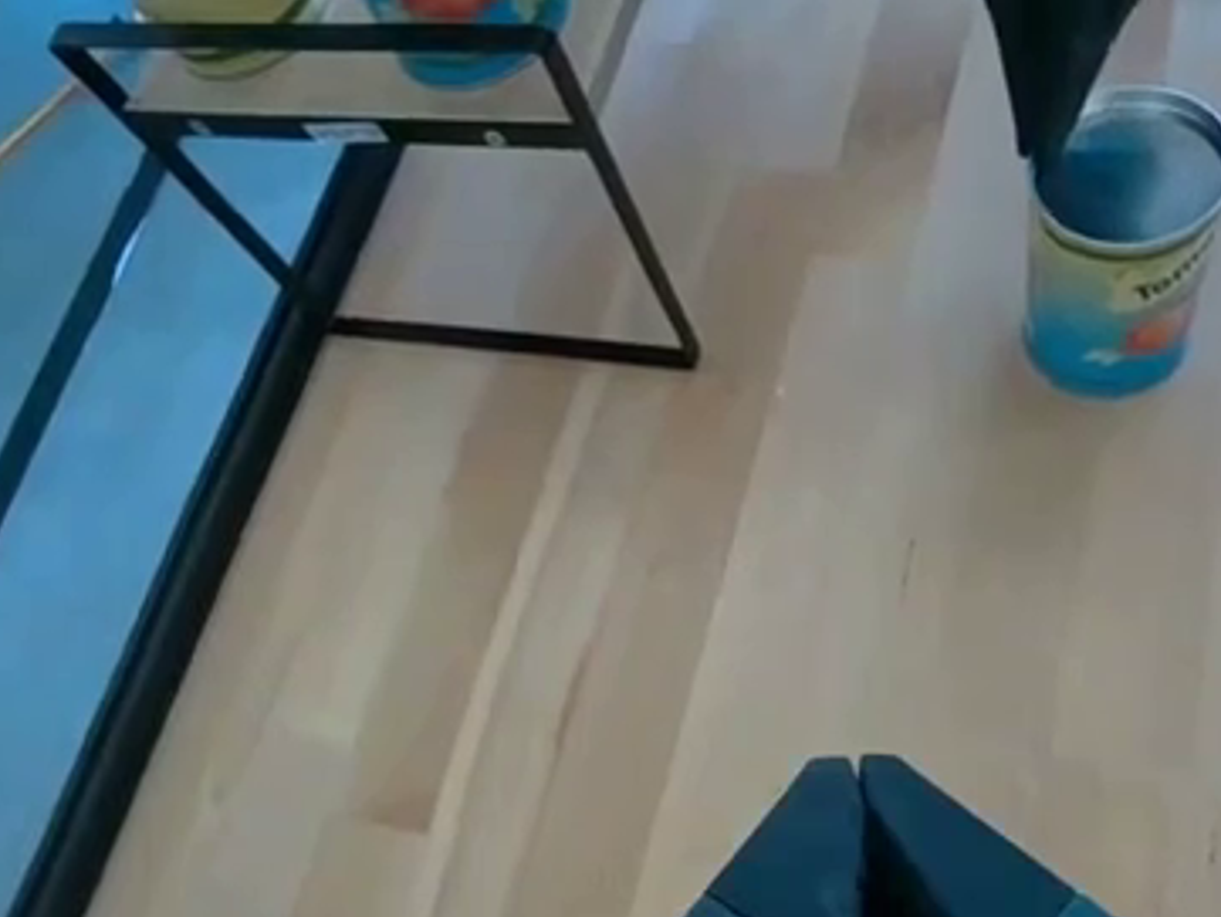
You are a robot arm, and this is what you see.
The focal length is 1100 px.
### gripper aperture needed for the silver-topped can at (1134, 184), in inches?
2.4 in, roughly.

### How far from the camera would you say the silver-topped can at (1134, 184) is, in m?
Around 0.380 m.

